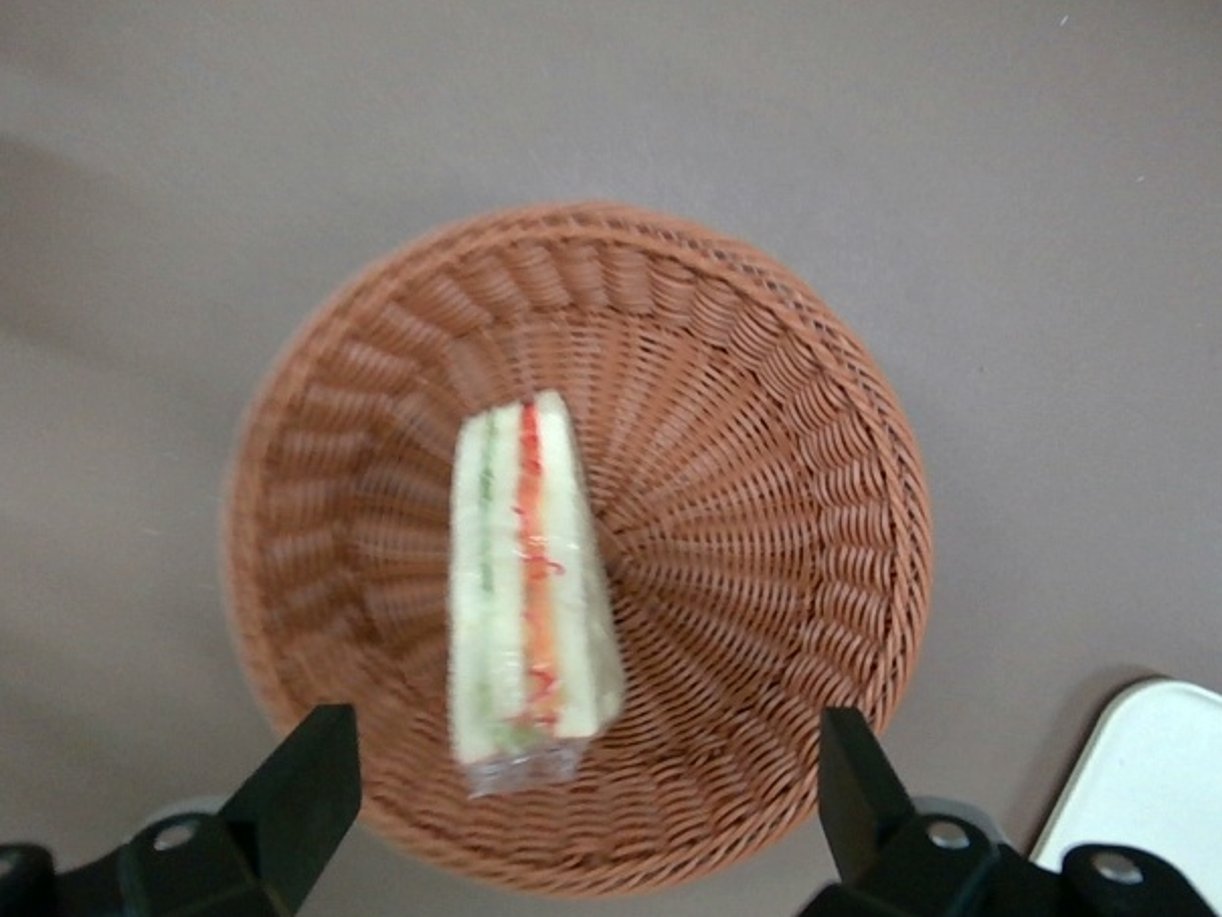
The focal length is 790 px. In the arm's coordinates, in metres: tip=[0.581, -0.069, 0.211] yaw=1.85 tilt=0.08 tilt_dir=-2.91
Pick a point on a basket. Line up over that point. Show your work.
Basket: at (810, 498)
Spot straight below the gripper: (622, 543)
Gap right in the picture: about 0.086 m
Gap up in the picture: about 0.020 m
Picture right, in the arm's axes = (cos(yaw), sin(yaw)) = (cos(1.85), sin(1.85)) = (-0.276, 0.961)
Picture up, in the arm's axes = (-sin(yaw), cos(yaw)) = (-0.961, -0.276)
Move = gap right * picture right + gap up * picture up = 0.086 * (-0.276, 0.961) + 0.020 * (-0.961, -0.276) = (-0.043, 0.077) m
New position = tip + move = (0.581, -0.069) + (-0.043, 0.077) = (0.538, 0.008) m
Distance to move = sqrt((-0.043)^2 + 0.077^2) = 0.088 m
Already lined up (within 0.02 m)? 0.088 >= 0.02, so no
